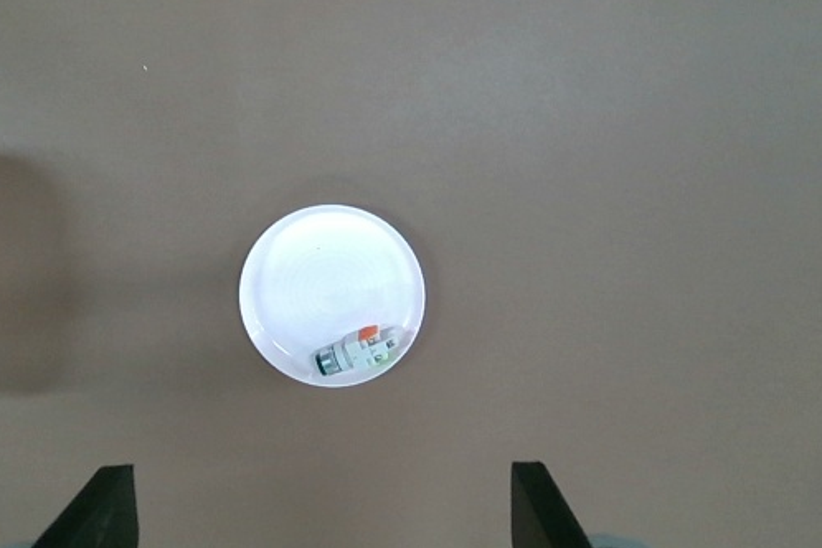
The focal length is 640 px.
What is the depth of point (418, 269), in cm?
63.5
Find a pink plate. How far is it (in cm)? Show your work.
Position in the image: (329, 279)
Edge pixels: (240, 296), (425, 296)
Span in the image = 425 - 240 = 185 px
Actual span: about 18.4 cm
Depth = focal length * actual span / span in the image = 640 * 18.4 / 185 = 63.7 cm
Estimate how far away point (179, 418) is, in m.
0.672
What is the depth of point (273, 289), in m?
0.644
